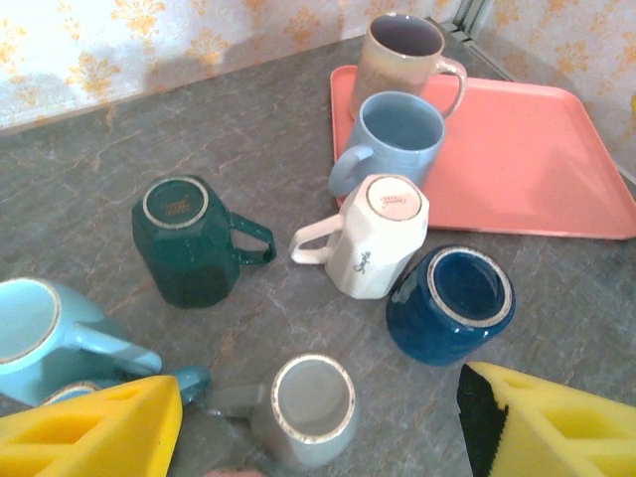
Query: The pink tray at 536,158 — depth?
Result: about 52.2 cm
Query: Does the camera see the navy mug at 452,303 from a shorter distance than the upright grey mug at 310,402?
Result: no
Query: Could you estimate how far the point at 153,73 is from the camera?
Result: about 49.2 cm
